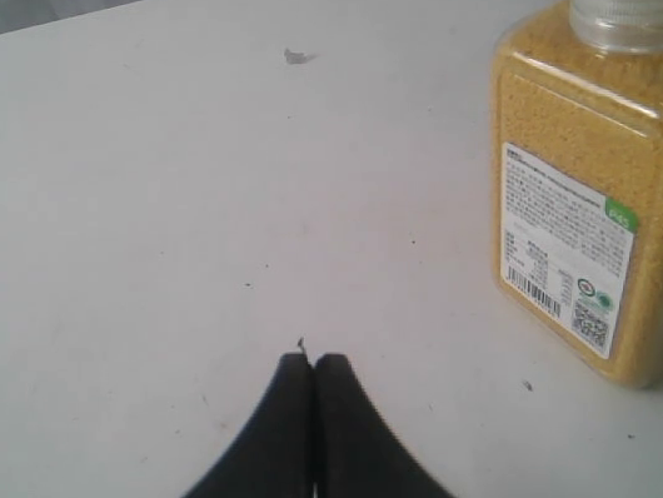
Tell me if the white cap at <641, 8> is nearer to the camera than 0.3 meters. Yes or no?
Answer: yes
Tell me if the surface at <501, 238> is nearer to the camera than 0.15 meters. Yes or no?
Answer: no
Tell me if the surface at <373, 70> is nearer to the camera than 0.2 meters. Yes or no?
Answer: no
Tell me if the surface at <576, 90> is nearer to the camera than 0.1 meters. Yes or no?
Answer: no
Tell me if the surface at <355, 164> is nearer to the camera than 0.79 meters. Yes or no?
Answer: yes
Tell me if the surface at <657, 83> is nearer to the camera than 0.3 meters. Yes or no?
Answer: yes
